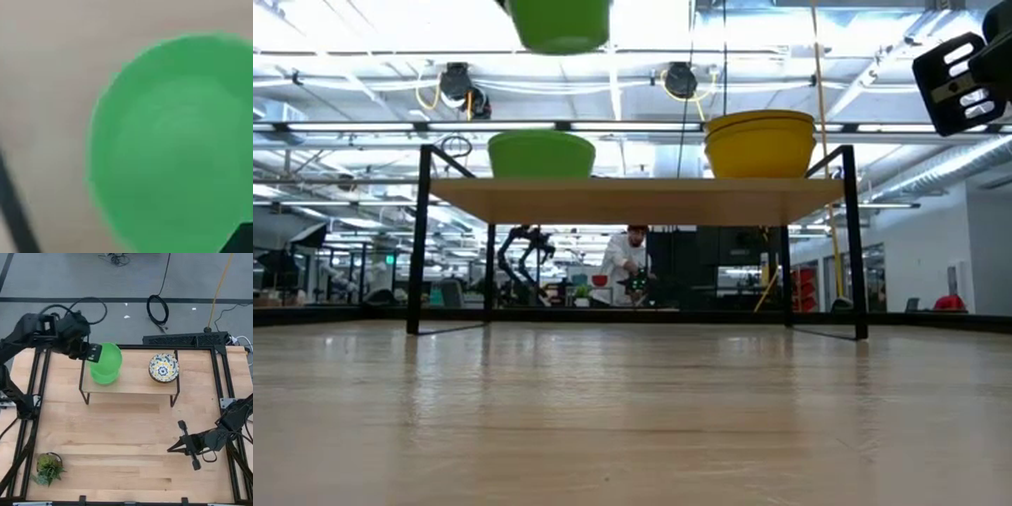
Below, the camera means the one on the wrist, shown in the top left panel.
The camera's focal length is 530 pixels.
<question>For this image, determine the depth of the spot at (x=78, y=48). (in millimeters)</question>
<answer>381</answer>
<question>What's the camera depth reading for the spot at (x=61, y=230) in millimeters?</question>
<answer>365</answer>
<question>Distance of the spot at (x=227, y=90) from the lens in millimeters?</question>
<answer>340</answer>
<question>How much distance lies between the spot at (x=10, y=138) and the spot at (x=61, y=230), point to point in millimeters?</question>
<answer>70</answer>
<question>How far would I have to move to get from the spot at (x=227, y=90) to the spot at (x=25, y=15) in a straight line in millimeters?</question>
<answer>150</answer>
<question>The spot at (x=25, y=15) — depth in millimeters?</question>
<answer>385</answer>
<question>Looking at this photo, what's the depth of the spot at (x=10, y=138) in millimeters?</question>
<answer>373</answer>
